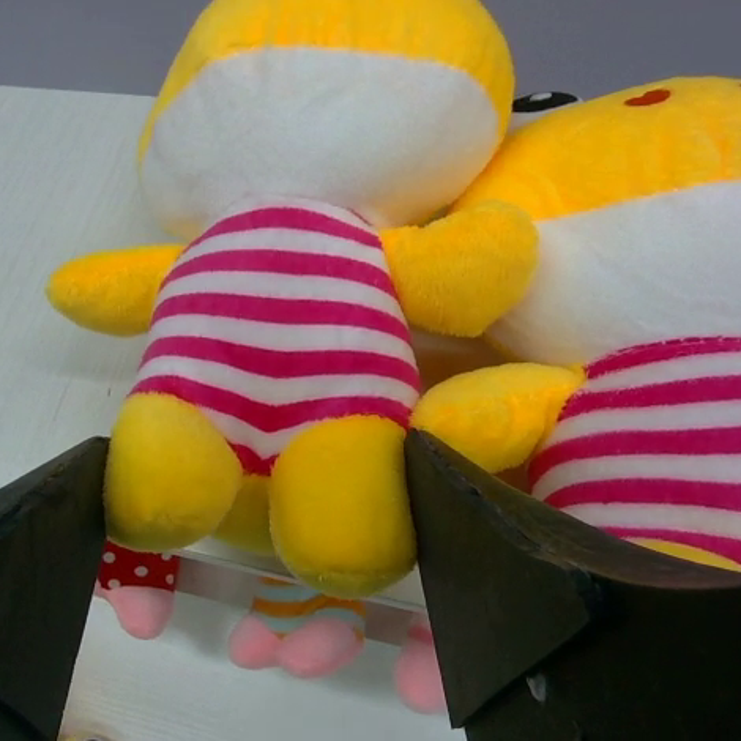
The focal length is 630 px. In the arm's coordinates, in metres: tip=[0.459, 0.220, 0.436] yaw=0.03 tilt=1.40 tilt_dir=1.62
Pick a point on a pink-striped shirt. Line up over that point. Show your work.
Pink-striped shirt: at (282, 335)
Going straight down, the gripper lands at: (258, 447)
Offset right in the picture ~ 0.007 m
Offset up in the picture ~ 0.024 m
Picture right, in the arm's axes = (cos(yaw), sin(yaw)) = (cos(0.03), sin(0.03)) = (1.000, 0.030)
Picture up, in the arm's axes = (-sin(yaw), cos(yaw)) = (-0.030, 1.000)
Move = offset right * picture right + offset up * picture up = 0.007 * (1.000, 0.030) + 0.024 * (-0.030, 1.000) = (0.006, 0.024) m
New position = tip + move = (0.459, 0.220) + (0.006, 0.024) = (0.465, 0.244) m
Length of the move = sqrt(0.006**2 + 0.024**2) = 0.025 m
Lined up before moving (within 0.02 m)? 0.025 >= 0.02, so no
